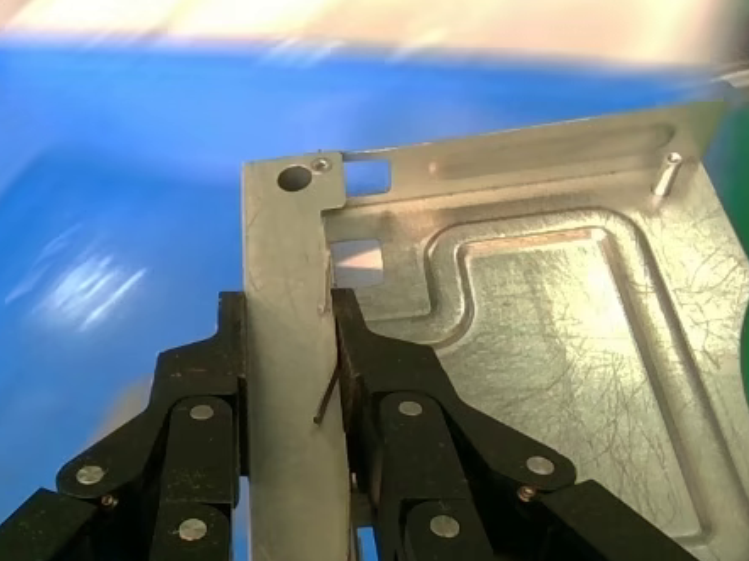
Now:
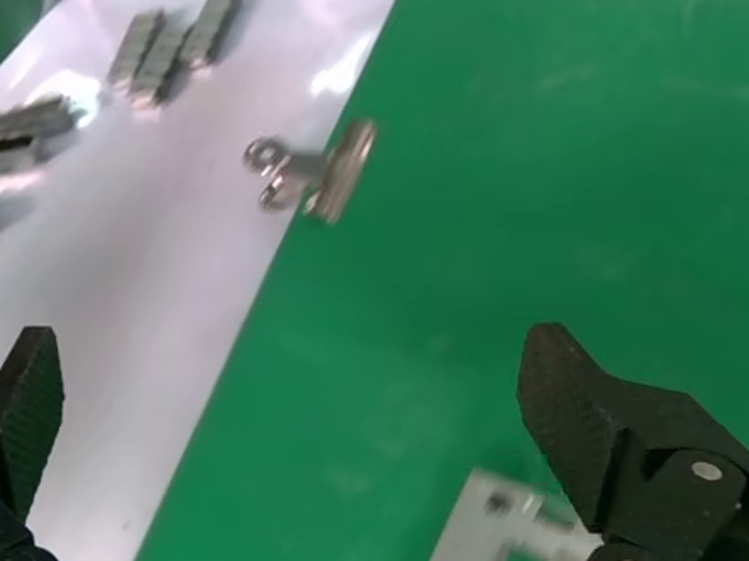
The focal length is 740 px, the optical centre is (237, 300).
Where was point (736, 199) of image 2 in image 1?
out of view
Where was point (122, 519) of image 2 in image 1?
out of view
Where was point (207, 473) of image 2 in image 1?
out of view
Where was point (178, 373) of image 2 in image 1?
out of view
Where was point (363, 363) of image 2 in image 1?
out of view
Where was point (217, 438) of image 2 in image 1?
out of view
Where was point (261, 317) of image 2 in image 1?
out of view
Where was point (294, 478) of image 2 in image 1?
out of view
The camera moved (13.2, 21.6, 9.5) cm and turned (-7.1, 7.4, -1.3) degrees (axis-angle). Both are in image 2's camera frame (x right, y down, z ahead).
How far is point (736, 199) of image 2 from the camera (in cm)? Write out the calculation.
Match in image 1: out of view, so can't triangulate
Depth by eye: about 32.8 cm
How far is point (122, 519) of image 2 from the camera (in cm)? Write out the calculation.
Match in image 1: out of view, so can't triangulate
Depth by eye: about 43.4 cm
